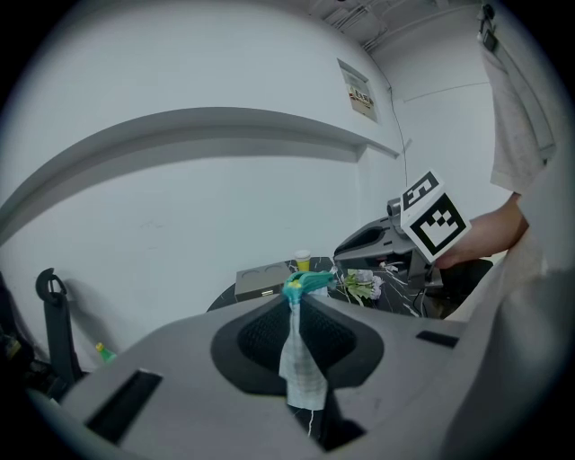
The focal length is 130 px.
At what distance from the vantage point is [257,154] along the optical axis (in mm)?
633

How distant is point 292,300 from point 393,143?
65.36 inches

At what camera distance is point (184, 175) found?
493 mm

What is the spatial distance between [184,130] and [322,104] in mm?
724

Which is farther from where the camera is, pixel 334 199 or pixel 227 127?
pixel 334 199

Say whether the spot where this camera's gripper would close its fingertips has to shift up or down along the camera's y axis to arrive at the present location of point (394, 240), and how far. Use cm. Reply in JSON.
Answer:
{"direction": "up", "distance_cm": 3.8}

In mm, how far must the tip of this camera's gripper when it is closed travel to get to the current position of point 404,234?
143

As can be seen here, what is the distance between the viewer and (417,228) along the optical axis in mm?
110

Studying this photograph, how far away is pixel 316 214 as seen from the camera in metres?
0.855

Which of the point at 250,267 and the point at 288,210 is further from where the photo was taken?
the point at 288,210

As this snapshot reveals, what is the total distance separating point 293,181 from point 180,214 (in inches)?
23.53

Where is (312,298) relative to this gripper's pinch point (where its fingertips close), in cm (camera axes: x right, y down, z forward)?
(0.9, 0.0, -1.4)

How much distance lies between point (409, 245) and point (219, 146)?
2.461ft

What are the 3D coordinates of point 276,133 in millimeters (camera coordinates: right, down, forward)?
(-78, -528, 659)

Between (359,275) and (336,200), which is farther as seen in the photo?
(336,200)

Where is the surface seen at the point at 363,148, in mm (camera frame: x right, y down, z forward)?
(588, -645, 923)

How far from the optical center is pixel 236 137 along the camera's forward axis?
57.1cm

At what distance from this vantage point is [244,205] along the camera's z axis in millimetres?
641

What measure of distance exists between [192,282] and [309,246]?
27.17 inches

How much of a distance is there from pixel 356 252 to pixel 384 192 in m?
1.257

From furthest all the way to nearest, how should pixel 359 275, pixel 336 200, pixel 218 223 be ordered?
1. pixel 336 200
2. pixel 218 223
3. pixel 359 275

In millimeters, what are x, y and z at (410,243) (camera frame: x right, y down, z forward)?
(139, 18, 127)

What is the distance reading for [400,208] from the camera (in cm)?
15.6

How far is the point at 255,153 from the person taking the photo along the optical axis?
0.627m

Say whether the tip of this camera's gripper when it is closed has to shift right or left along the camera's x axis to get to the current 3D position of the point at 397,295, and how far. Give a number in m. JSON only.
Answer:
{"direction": "right", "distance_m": 0.376}

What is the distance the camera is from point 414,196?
12.5cm

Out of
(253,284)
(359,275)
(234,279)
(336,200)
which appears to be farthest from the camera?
(336,200)
